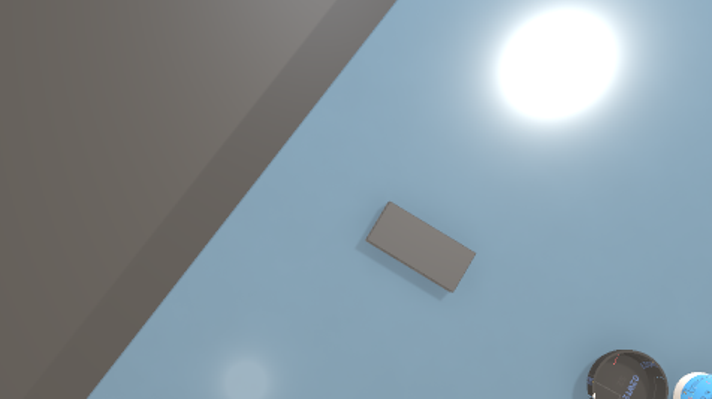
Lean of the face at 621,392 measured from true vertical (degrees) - 90°
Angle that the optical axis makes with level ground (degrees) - 82°
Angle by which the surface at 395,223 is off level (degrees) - 0°
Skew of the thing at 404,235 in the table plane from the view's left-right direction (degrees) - 31°
